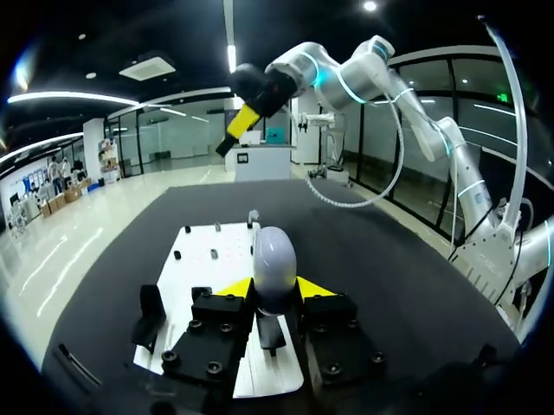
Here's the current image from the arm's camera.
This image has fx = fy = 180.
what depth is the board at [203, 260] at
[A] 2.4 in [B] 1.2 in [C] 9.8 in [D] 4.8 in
C
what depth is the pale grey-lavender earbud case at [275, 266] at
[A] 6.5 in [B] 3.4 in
B
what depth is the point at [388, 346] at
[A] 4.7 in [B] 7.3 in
A
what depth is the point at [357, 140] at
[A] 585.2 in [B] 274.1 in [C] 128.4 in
C
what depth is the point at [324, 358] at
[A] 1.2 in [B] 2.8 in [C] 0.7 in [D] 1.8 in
D
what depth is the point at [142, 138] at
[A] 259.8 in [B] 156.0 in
B
